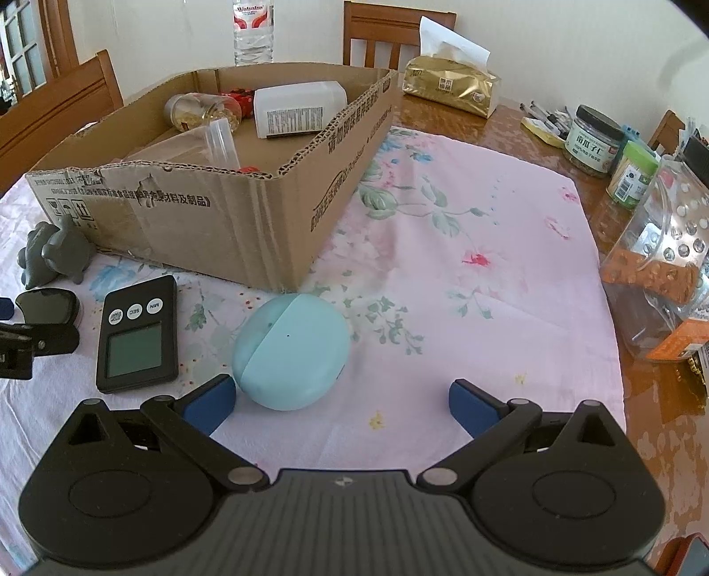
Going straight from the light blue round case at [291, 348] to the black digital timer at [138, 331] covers 0.096 metres.
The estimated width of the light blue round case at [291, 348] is 0.044 metres.
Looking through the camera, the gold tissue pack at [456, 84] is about 0.354 metres away.
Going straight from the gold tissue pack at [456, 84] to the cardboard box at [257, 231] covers 0.391 metres.
